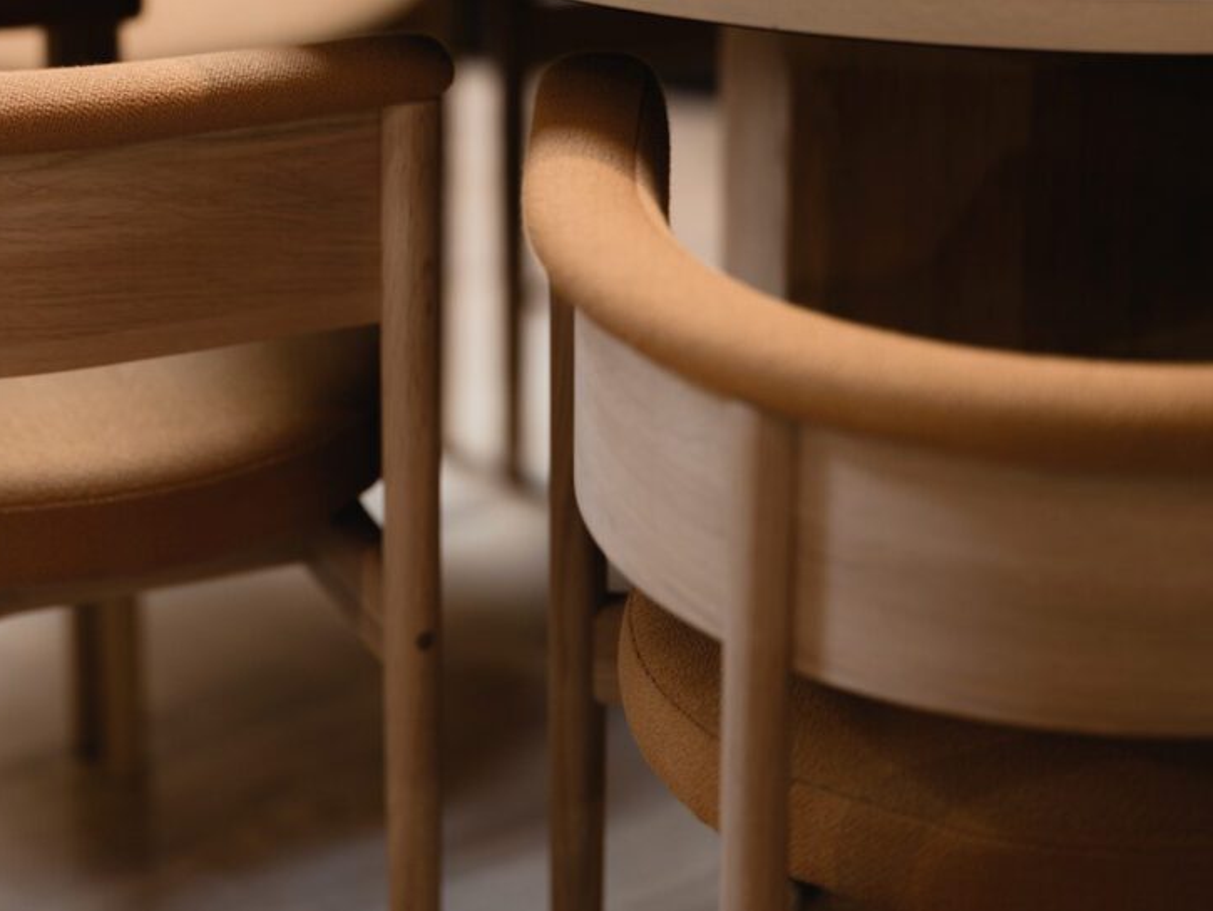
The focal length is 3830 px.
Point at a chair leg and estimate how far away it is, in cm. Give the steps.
Position in the image: (109, 684)
Endpoints: (104, 600), (114, 771)
Apparent span = √((114 − 104)² + (771 − 600)²) = 171 px
True span ≈ 12.9 cm
Distance = focal length × true span / apparent span = 3830 × 12.9 / 171 = 288.9 cm
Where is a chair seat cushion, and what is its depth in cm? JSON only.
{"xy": [25, 461], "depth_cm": 228.1}
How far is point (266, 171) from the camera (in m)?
2.163
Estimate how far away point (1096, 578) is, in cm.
180.2
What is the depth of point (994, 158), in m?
2.456
